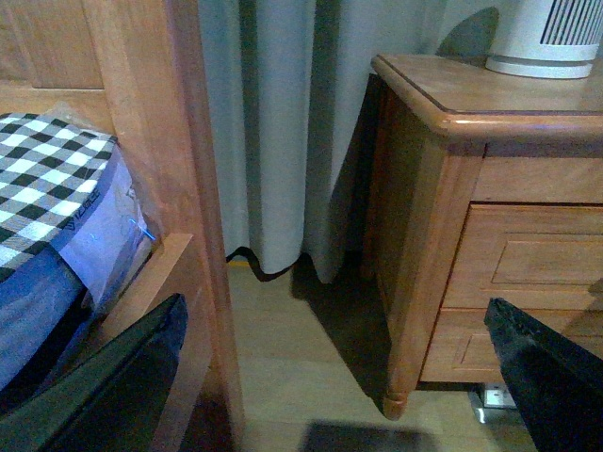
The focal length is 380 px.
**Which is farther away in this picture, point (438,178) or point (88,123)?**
point (438,178)

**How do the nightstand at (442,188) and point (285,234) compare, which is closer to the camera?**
the nightstand at (442,188)

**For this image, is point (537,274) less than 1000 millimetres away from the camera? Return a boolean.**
true

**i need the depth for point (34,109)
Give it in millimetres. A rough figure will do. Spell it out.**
two hundred ninety-two millimetres

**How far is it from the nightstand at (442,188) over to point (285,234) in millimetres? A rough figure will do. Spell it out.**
five hundred three millimetres

